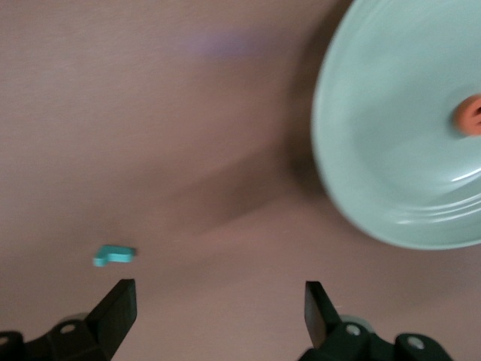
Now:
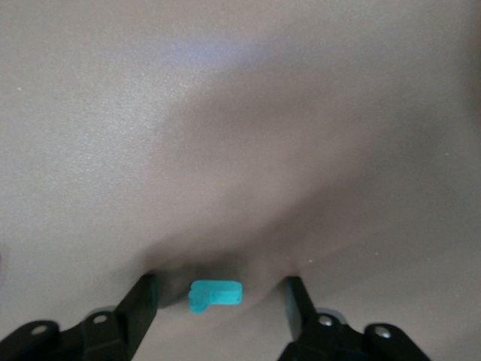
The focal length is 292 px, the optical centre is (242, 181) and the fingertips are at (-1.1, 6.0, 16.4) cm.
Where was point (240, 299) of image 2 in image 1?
[132, 259]
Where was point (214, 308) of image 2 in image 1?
[113, 263]
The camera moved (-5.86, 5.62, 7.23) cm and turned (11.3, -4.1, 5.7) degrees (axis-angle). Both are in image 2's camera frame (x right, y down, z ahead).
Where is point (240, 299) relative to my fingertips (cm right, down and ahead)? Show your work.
Same point in image 1: (132, 259)
Lens distortion: small
Corrected for the turn = (132, 259) rotated by (-11.3, 4.1, -5.7) degrees = (159, 333)
Disparity in x = 159 - 240 = -81 px
Pixels from centre = 159 - 242 = -83 px
Depth = (focal length * move right - pixels from centre * move ahead) / disparity = (292 * (-5.86) - (-83) * 7.23) / (-81) = (-1711.12 - (-600.09)) / (-81) = -1111.03 / (-81) = 13.7 cm
Right of the camera = (x - centre x) * depth / focal length = (240 - 242) * 13.7 / 292 = -0.1 cm
Down from the camera = (y - centre y) * depth / focal length = (299 - 181) * 13.7 / 292 = 5.5 cm
Offset = (right, down, depth) - fingertips = (-0.1, 5.5, 13.7) - (-1.1, 6.0, 16.4) = (1.0, -0.5, -2.7) cm
Between the fingers? maybe
